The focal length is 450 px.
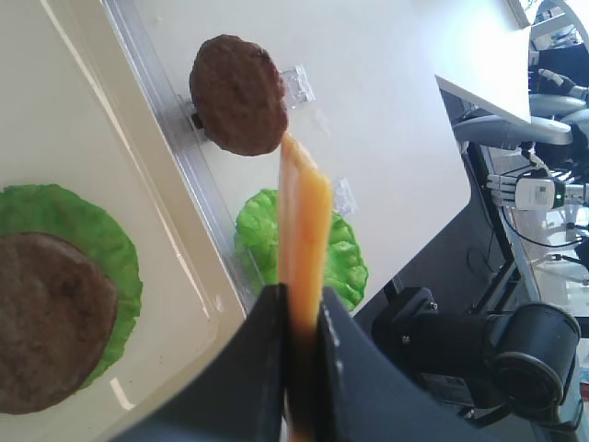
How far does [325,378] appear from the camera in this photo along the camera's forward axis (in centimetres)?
8.4

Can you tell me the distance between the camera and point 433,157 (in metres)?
0.613

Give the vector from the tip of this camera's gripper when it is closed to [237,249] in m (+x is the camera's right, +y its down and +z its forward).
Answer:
(-0.048, 0.011, 0.243)

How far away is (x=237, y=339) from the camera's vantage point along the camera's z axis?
8.8cm

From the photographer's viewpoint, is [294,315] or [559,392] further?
[559,392]

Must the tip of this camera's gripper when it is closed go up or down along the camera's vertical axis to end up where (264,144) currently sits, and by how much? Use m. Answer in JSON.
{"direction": "up", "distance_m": 0.069}

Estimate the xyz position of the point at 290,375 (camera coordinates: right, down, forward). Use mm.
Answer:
(-1, 39, 100)

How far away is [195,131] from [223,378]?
302 mm

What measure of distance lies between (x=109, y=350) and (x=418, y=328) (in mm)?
343

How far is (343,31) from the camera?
0.519m

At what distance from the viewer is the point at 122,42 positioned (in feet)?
1.029

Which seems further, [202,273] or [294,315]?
[202,273]

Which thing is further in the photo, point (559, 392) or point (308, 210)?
point (559, 392)

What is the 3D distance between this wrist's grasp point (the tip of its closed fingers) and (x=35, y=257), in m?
0.177

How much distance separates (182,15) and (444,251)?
1.831 metres

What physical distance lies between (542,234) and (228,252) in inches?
130.17

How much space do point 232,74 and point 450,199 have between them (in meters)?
0.414

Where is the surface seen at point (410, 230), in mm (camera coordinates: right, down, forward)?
(141, 36, 553)

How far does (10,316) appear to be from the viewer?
8.93 inches

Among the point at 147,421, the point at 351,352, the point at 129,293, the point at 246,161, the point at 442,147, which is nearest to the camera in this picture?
the point at 147,421

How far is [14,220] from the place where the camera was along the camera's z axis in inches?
9.96

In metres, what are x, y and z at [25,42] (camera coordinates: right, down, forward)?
(-0.170, -0.100, 0.286)

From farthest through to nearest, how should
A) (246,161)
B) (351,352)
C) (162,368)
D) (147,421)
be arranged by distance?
(246,161), (162,368), (351,352), (147,421)

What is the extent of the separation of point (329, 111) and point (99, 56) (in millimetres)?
242

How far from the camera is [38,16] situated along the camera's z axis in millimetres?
293

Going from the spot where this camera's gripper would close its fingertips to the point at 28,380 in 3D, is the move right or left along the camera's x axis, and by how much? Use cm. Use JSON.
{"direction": "left", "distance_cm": 13.4}

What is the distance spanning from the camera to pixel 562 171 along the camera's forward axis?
1.248 m
